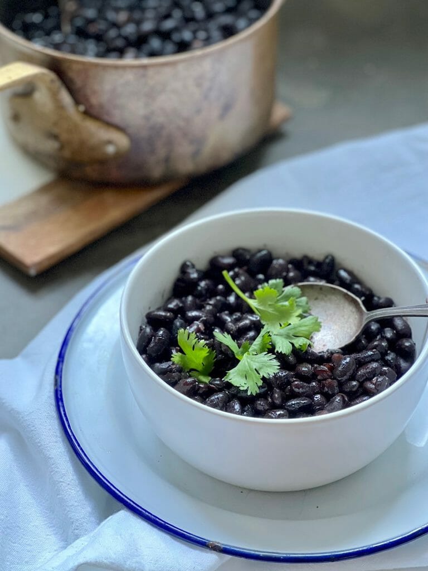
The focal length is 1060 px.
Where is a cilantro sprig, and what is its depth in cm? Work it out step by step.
Pixel: (256, 354)
Edge pixels: (190, 373), (308, 306)
Size in the image = √((308 − 190)² + (373 − 306)²) = 136 px
True size ≈ 5.7 cm
Depth = focal length × true size ÷ size in the image = 1060 × 5.7 ÷ 136 = 44.4 cm
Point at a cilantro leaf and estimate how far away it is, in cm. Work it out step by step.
Pixel: (253, 371)
Edge pixels: (230, 382), (276, 359)
Size in the image = √((276 − 230)² + (382 − 359)²) = 51 px
True size ≈ 2.1 cm
Depth = focal length × true size ÷ size in the image = 1060 × 2.1 ÷ 51 = 43.6 cm
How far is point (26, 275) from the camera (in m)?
0.587
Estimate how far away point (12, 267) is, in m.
0.592
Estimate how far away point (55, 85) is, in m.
0.561
